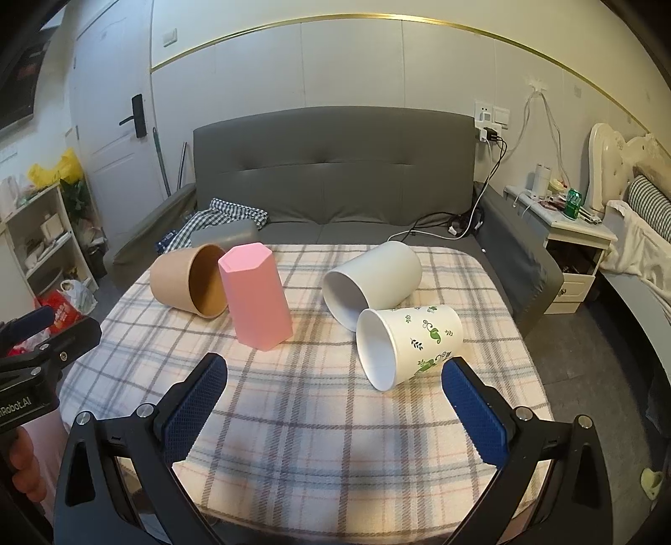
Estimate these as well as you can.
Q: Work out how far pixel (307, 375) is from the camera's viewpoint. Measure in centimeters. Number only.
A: 23.4
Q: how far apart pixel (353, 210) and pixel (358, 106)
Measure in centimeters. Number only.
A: 40.6
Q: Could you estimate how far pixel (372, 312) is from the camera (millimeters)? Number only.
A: 209
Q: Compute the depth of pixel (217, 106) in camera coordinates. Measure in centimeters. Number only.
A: 86.4
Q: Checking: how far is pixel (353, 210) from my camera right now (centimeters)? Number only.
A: 95.0
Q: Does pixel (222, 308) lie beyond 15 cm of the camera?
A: Yep
